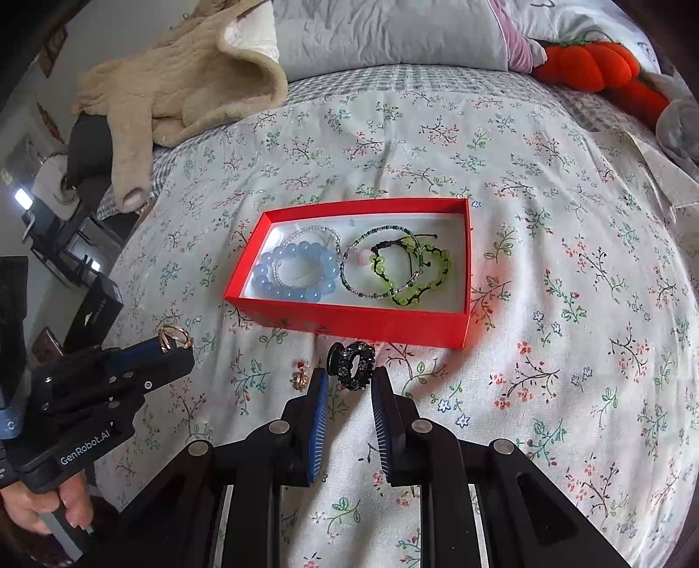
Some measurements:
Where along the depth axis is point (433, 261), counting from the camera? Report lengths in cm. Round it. 17 centimetres
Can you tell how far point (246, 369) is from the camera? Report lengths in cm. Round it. 22 centimetres
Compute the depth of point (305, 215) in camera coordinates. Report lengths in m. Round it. 0.22 metres
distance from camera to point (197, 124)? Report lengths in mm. 505 millimetres
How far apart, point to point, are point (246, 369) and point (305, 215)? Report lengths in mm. 146 millimetres
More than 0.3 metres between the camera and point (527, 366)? No
